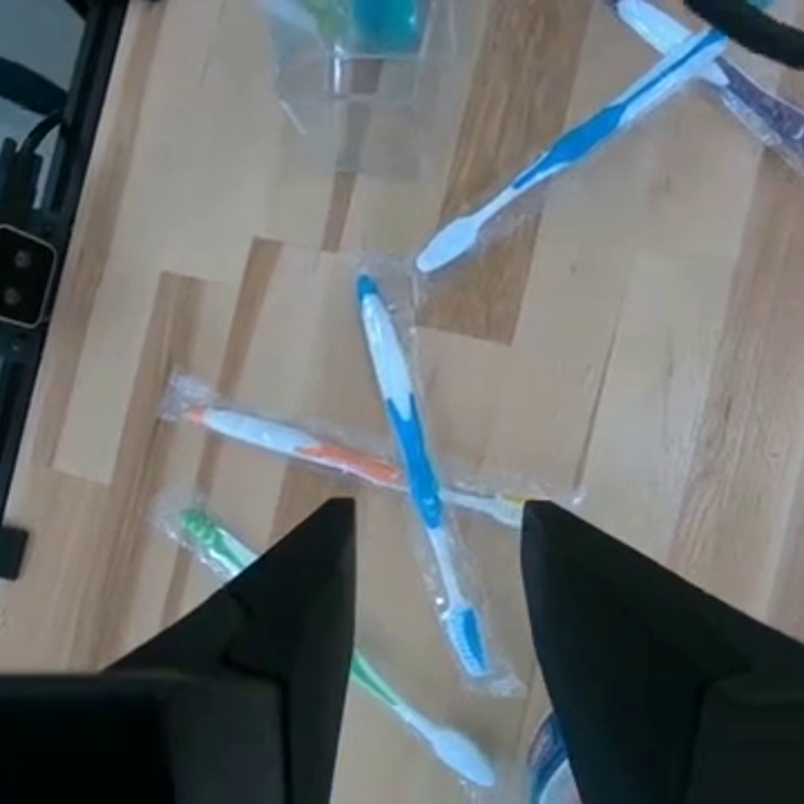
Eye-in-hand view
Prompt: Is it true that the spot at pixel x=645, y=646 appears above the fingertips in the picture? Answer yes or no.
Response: No.

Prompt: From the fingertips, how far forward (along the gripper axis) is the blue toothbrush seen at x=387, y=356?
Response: Projected onto the approach axis, the distance from the fingertips to the blue toothbrush seen at x=387, y=356 comes to 8.7 inches.

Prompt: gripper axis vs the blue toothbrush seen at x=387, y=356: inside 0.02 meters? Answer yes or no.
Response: no

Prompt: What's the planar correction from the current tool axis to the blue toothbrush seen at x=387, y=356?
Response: To line the gripper up with the blue toothbrush seen at x=387, y=356 in its own frame, it should move 0.1 inches to the left and 1.5 inches down.

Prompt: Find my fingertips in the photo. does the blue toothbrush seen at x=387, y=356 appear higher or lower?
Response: In the photo, the blue toothbrush seen at x=387, y=356 appears higher than the fingertips.

